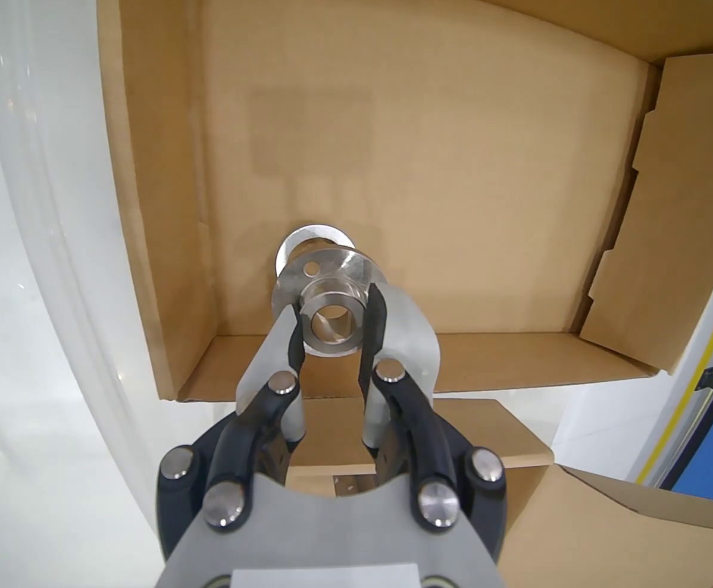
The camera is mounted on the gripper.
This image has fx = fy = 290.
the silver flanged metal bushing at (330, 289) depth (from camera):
11.8 cm
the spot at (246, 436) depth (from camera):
6.7 cm
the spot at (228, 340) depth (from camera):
19.0 cm
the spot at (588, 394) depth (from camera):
29.8 cm
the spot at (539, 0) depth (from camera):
13.7 cm
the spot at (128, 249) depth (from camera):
10.4 cm
